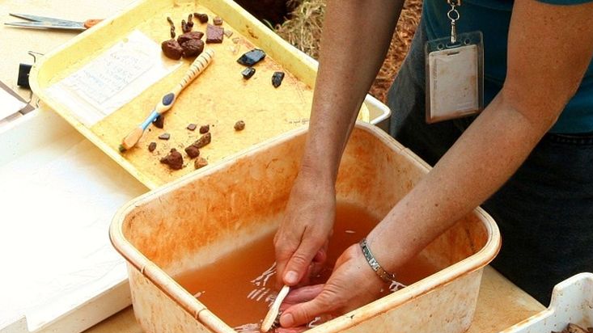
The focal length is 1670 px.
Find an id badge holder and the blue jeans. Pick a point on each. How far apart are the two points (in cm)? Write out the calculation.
Id badge holder: pixel (454, 76), depth ≈ 204.6 cm
Blue jeans: pixel (570, 185), depth ≈ 213.7 cm
Gap across the image ≈ 20.0 cm
Depth gap = 213.7 − 204.6 = 9.1 cm
Total distance = √(gap across the image² + depth gap²) = √(20.0² + 9.1²) = 22.0 cm
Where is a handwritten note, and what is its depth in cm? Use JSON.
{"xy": [112, 78], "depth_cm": 241.5}
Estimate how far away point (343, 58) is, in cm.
212.3
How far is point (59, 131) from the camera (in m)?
2.37
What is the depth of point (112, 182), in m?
2.30
